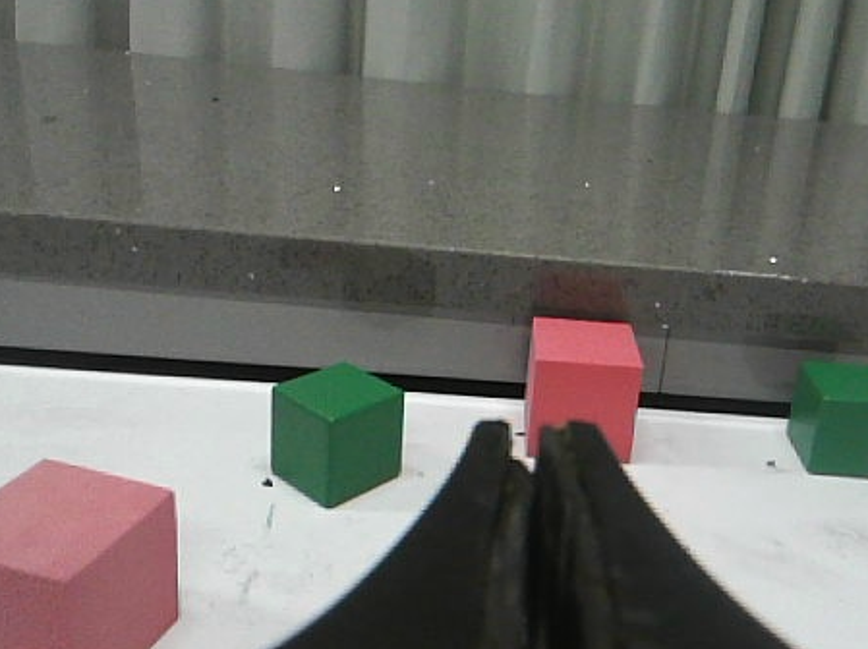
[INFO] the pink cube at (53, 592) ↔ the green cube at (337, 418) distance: 0.155 m
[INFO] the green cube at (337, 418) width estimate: 0.062 m
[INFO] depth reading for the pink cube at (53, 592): 0.312 m
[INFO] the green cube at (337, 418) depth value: 0.449 m
